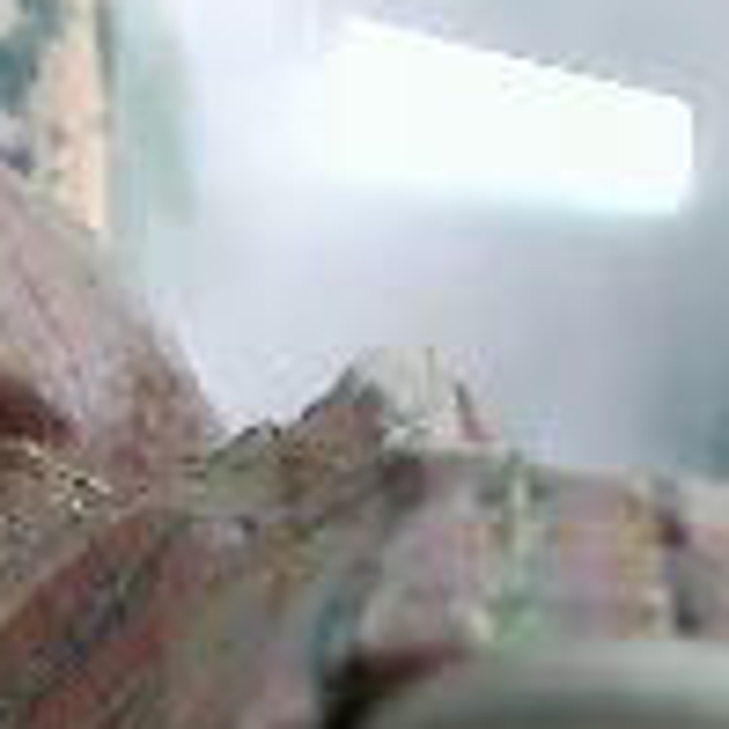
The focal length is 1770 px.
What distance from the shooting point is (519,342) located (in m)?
0.499

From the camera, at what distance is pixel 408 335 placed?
468mm

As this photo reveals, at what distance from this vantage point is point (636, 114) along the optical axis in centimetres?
54.1

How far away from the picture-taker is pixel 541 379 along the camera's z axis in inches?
19.90

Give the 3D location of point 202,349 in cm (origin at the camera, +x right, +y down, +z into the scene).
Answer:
(-3.8, -0.4, 41.6)

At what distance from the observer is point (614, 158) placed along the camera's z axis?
0.534 m

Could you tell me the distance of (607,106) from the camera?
530 millimetres

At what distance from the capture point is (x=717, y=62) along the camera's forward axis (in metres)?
0.571

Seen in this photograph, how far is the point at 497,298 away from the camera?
49.4cm

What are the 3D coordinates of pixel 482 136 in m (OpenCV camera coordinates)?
(0.031, -0.061, 0.491)

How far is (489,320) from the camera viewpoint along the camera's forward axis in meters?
0.491
